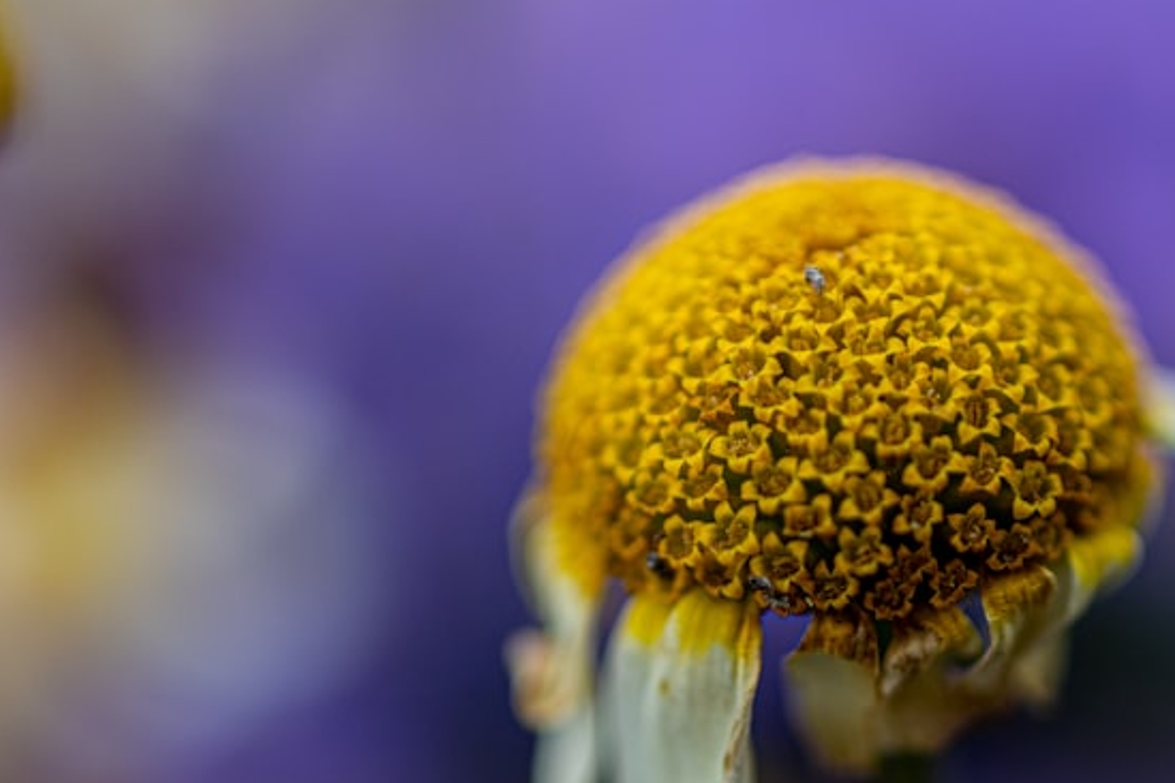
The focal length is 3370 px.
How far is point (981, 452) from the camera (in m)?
0.060
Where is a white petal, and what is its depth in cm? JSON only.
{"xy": [679, 743], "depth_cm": 6.3}
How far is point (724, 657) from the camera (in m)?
0.061
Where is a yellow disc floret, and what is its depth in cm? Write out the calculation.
Location: (844, 398)
Endpoints: (540, 428), (1139, 369)
Span in pixels = sqrt((1139 - 540)**2 + (428 - 369)**2) = 602 px
Real span ~ 1.1 cm
Depth = focal length * real span / span in pixels = 3370 * 1.1 / 602 = 6.2 cm
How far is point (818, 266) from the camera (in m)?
0.061
